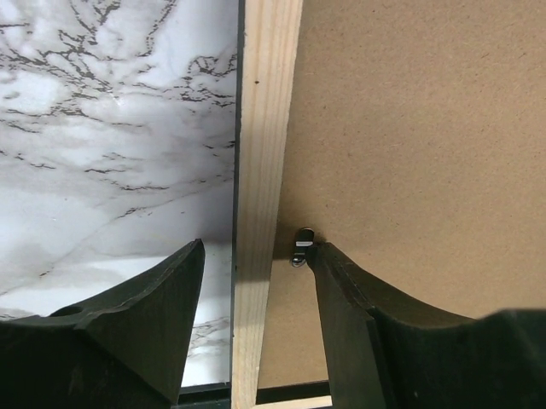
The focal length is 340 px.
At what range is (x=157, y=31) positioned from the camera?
0.101 metres

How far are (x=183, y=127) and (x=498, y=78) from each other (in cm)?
11.9

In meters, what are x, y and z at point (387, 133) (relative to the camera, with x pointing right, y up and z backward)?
(0.044, 0.029, -0.129)

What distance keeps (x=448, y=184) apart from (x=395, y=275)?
5.6cm

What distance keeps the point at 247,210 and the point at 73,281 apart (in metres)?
0.096

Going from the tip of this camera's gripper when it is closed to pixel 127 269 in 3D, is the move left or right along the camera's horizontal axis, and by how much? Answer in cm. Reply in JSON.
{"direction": "left", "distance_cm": 6.2}

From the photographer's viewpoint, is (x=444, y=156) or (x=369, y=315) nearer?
(x=369, y=315)

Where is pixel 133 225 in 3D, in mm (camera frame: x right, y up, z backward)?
(-59, -7, -140)

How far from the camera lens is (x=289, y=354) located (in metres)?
0.200

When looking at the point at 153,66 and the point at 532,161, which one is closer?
the point at 153,66

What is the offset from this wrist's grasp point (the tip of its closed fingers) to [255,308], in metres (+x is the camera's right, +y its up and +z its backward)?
(-0.003, -0.027, -0.002)

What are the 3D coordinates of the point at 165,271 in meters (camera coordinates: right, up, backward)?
(-0.035, -0.020, -0.105)

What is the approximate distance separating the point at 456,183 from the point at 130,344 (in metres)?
0.142

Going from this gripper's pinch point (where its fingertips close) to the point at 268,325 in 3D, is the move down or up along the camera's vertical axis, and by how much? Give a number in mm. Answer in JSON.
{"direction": "down", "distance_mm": 45}

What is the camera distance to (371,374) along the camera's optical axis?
6.7cm

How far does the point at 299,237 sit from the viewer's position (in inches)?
5.88

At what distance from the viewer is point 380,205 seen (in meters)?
0.148

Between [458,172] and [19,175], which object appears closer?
[19,175]

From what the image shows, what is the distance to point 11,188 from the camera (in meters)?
0.122

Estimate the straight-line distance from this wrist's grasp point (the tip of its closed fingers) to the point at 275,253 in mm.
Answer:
8

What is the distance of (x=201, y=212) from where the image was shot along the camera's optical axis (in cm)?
14.2

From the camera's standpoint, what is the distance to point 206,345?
19.6cm

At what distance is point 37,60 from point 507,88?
6.44 inches

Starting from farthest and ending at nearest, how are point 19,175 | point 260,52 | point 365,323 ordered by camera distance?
1. point 19,175
2. point 260,52
3. point 365,323

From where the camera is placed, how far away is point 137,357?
7.7cm

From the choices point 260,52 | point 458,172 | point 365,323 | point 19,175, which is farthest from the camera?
point 458,172

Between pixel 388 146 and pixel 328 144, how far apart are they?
25 millimetres
